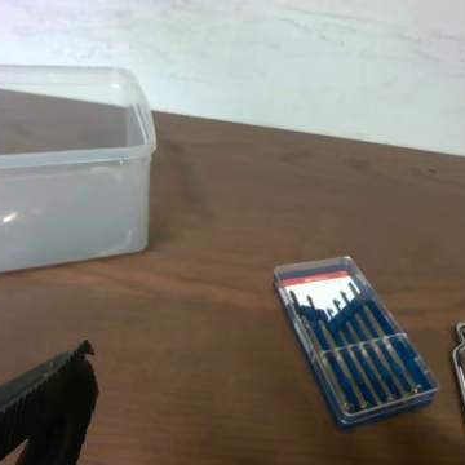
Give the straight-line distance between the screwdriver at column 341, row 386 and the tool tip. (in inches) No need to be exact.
7 inches
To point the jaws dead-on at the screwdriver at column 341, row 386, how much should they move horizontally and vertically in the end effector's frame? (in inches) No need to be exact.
Right: 1 inch / down: 5 inches
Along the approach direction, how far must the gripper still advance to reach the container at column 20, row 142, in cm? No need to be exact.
31 centimeters
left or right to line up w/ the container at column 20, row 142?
Left
